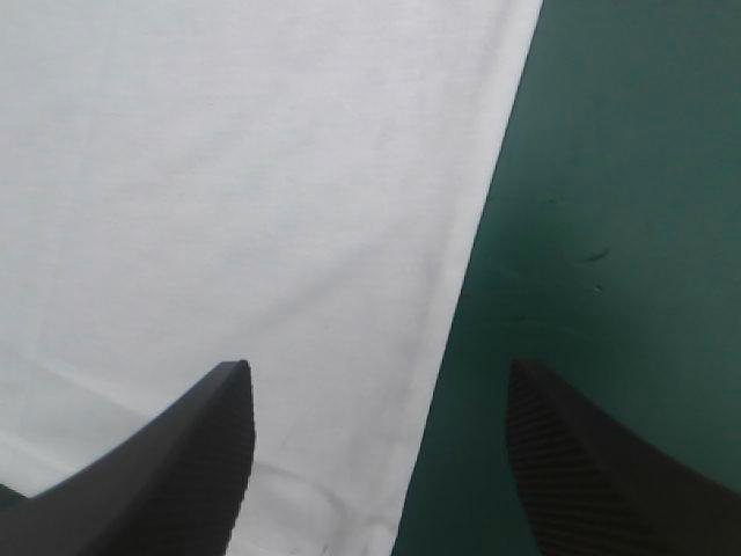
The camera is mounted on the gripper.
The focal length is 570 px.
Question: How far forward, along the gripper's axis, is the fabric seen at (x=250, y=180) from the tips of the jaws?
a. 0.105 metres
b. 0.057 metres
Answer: a

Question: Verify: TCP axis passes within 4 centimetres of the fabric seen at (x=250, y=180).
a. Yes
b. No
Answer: b

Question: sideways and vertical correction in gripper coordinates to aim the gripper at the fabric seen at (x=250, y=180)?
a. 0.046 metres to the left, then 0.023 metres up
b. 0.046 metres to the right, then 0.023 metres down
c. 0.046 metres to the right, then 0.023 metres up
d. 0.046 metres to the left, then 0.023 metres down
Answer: a

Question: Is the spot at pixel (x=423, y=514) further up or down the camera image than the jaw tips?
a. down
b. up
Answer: a

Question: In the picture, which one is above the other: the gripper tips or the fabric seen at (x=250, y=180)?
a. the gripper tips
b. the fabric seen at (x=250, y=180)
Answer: b

